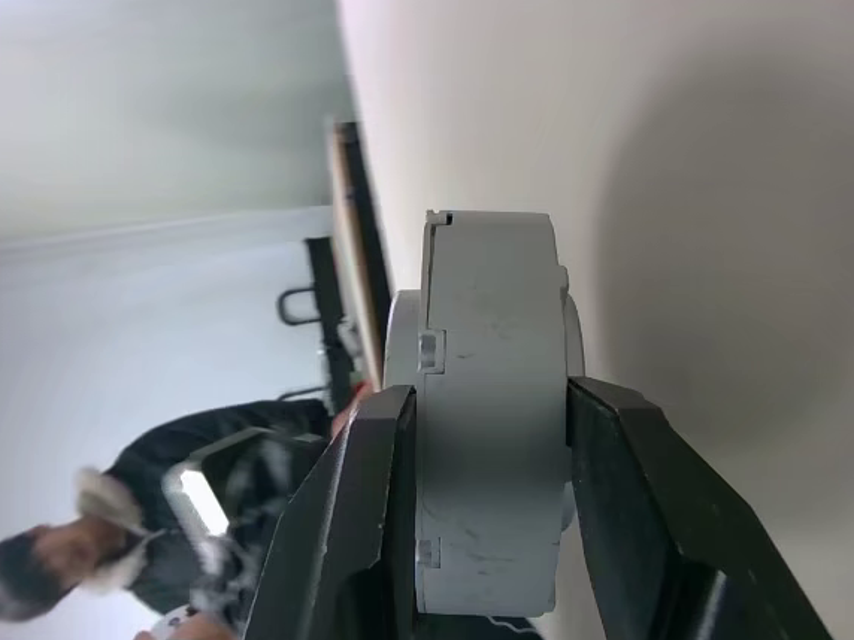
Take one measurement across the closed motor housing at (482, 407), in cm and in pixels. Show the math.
Physical size ≈ 7.6 cm
Opposite edges: (476, 613), (489, 212)
Apparent size = √((489 − 476)² + (613 − 212)²) = 401 px
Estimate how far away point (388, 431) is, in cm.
7.8
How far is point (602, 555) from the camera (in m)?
0.080
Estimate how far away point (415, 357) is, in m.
0.104
